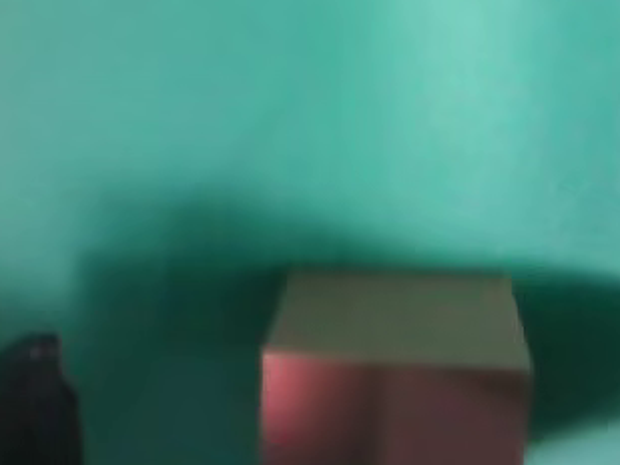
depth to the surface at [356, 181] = 13.3 centimetres
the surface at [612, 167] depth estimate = 13.0 centimetres
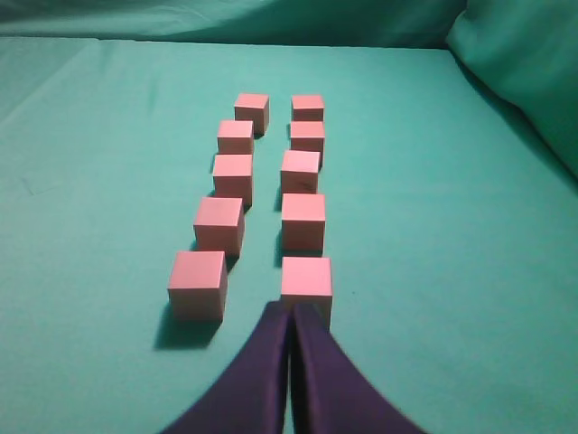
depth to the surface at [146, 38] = 69.9 centimetres
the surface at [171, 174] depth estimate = 39.6 centimetres
